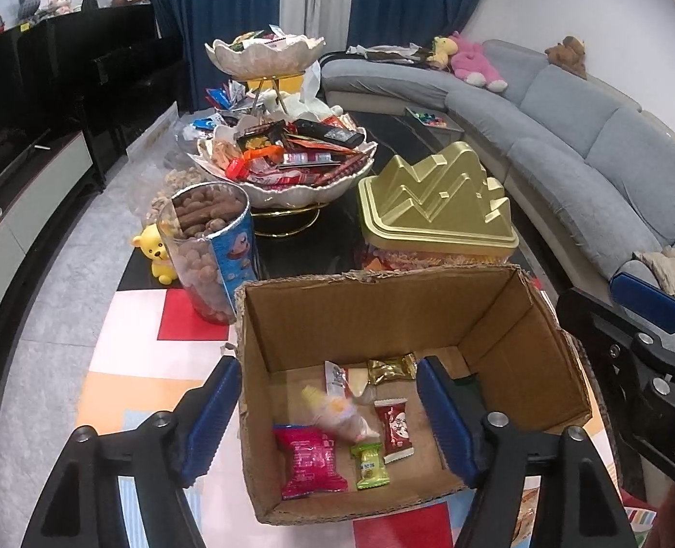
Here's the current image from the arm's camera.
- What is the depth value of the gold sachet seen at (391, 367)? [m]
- 0.302 m.
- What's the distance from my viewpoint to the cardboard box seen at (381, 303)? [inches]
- It's 9.0 in away.
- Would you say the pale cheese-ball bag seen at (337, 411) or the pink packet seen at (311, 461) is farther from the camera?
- The pale cheese-ball bag is deeper.
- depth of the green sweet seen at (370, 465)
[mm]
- Estimated at 229 mm.
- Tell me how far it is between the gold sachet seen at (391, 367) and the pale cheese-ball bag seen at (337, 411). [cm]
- The distance is about 8.0 cm.
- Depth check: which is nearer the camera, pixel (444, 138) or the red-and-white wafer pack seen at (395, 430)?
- It's the red-and-white wafer pack seen at (395, 430).
